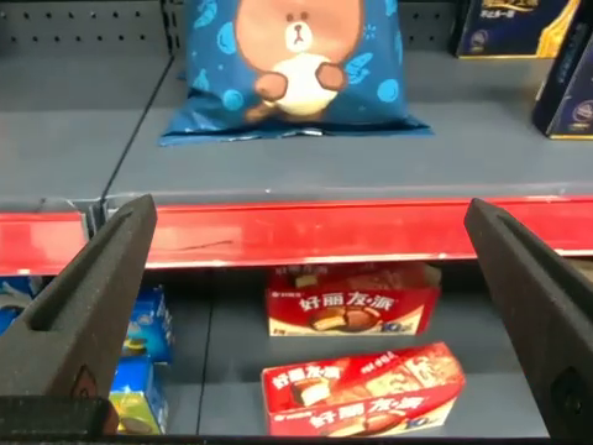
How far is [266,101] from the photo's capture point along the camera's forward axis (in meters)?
0.282

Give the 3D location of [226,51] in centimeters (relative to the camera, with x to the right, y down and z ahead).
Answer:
(-4.8, -11.7, 27.3)

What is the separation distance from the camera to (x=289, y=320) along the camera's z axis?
2.069 feet

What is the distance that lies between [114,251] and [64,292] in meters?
0.015

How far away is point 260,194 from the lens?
25.5 centimetres

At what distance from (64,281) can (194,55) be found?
245mm

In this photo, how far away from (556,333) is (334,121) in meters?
0.244

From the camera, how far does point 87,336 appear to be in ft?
0.249

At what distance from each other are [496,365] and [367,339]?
7.74 inches

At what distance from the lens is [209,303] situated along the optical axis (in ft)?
2.227

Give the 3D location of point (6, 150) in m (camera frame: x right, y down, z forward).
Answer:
(-0.220, -0.055, 0.298)

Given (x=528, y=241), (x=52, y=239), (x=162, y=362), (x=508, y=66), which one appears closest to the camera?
(x=528, y=241)

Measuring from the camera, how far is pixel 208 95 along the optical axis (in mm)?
287

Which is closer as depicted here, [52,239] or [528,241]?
[528,241]

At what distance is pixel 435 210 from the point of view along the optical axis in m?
0.259

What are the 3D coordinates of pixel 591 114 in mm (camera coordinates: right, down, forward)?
(219, -80, 304)

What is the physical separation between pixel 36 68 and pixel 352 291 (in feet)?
1.597

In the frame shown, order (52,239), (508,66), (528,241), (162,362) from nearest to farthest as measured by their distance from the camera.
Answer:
(528,241) < (52,239) < (508,66) < (162,362)

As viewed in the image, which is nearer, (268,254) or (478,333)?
(268,254)

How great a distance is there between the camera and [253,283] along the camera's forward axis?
708 millimetres

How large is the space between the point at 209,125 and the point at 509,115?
25.3 cm

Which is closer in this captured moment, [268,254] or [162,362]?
[268,254]

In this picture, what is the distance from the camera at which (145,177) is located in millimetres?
269
